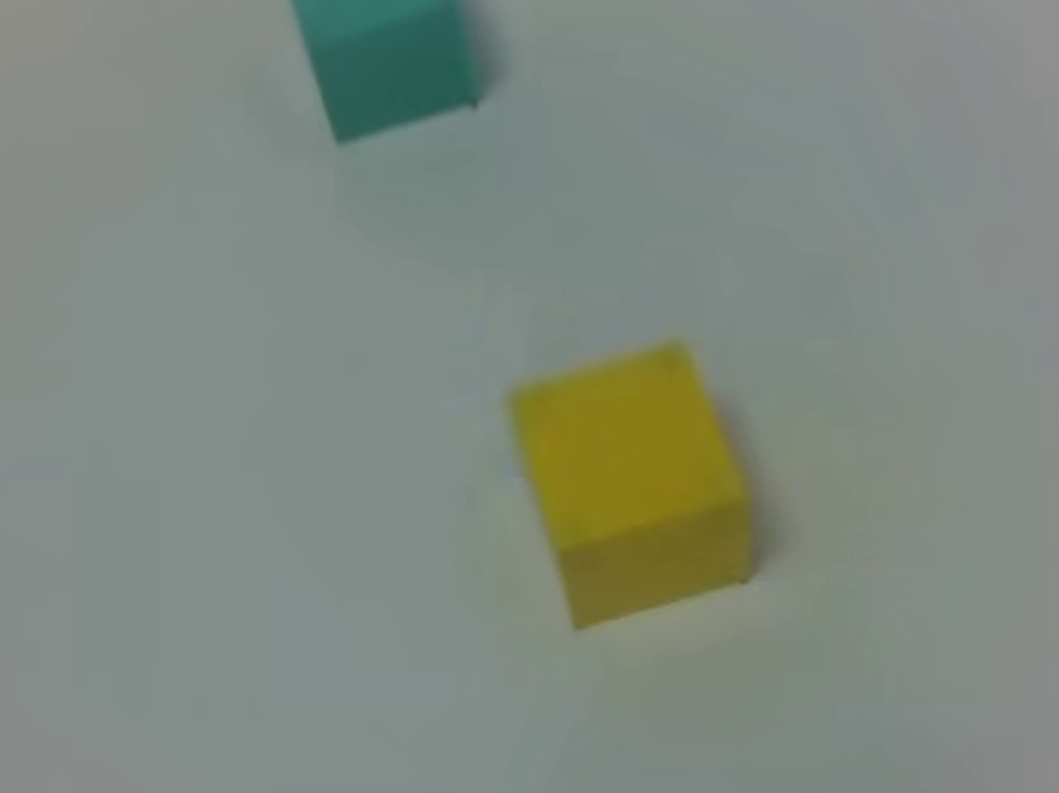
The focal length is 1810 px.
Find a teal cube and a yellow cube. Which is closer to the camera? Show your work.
Teal cube: pixel (371, 13), depth ≈ 44.3 cm
Yellow cube: pixel (630, 478), depth ≈ 36.0 cm
Comparison: 36.0 < 44.3
Answer: yellow cube
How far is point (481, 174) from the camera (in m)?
0.463
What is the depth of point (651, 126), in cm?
46.5
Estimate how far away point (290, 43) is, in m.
0.499
